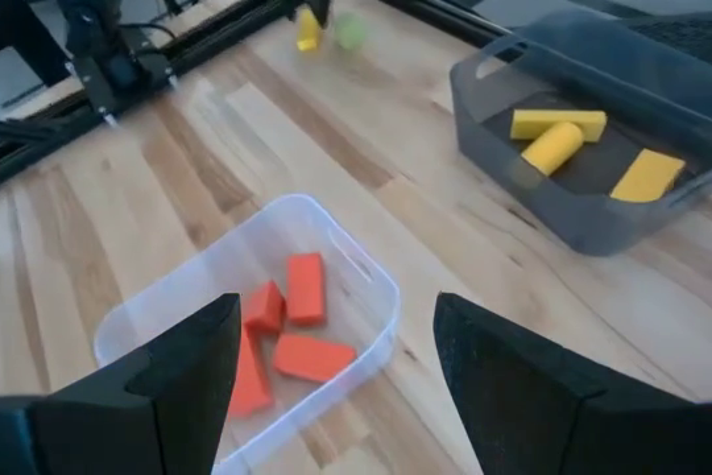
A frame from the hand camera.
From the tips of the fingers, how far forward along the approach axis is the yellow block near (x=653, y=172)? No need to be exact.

24 cm.

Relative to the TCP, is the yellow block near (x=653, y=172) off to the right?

Yes.

